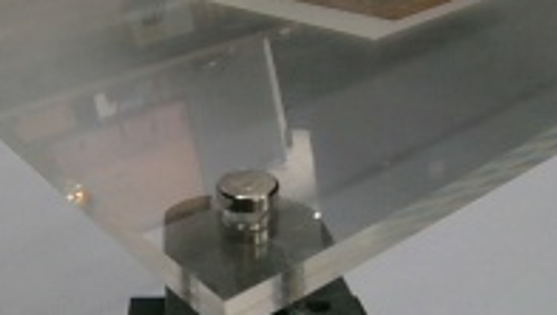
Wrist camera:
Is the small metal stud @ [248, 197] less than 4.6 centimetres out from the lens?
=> Nope.
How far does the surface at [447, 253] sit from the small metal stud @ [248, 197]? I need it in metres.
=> 0.126 metres.
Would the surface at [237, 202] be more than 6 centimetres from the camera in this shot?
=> Yep.
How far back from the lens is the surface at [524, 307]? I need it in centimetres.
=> 18.5 centimetres.
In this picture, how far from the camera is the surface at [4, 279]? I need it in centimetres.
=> 15.2 centimetres.
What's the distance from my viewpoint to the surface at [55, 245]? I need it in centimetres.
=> 16.4 centimetres.
